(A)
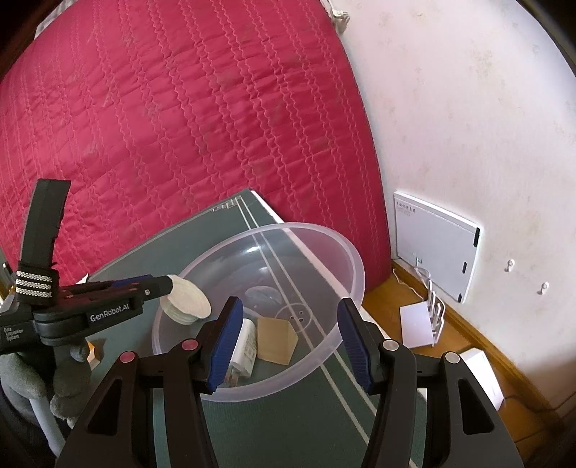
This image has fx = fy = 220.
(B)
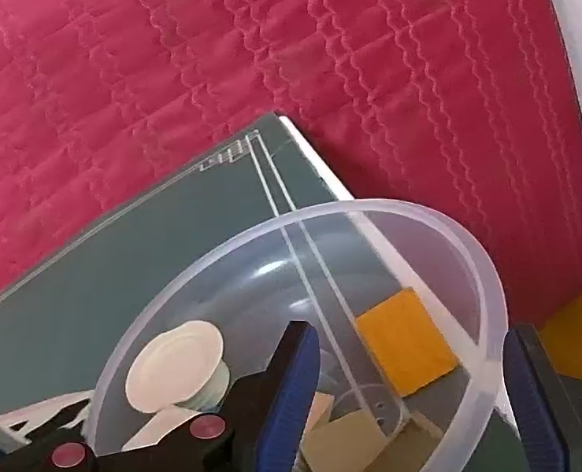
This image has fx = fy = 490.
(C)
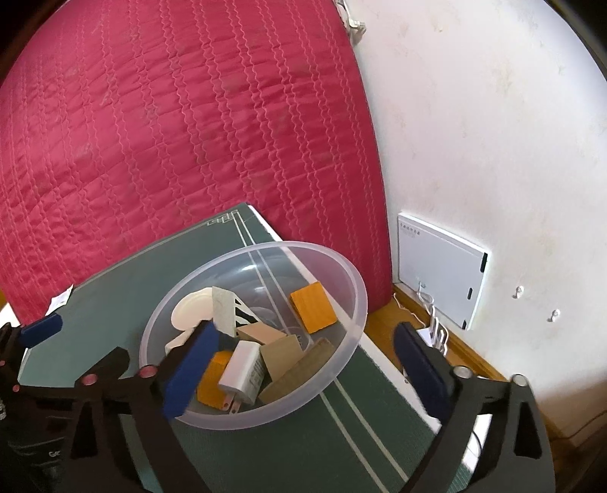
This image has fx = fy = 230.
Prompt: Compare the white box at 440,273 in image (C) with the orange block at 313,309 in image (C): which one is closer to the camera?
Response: orange block

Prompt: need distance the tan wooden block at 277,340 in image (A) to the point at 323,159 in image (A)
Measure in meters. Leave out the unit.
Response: 0.663

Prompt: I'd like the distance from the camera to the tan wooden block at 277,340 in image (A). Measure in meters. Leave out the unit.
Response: 0.165

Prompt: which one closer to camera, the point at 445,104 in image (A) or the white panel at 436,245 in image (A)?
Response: point at 445,104 in image (A)

